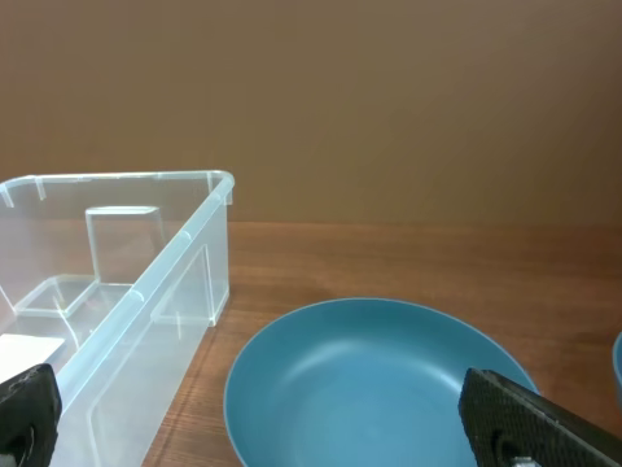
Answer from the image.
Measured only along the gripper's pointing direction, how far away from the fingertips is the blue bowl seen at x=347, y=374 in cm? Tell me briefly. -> Estimated 19.8 centimetres.
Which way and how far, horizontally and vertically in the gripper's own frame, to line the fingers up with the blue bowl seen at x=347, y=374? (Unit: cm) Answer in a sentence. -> Move the gripper 6.3 centimetres right and 18.2 centimetres down.
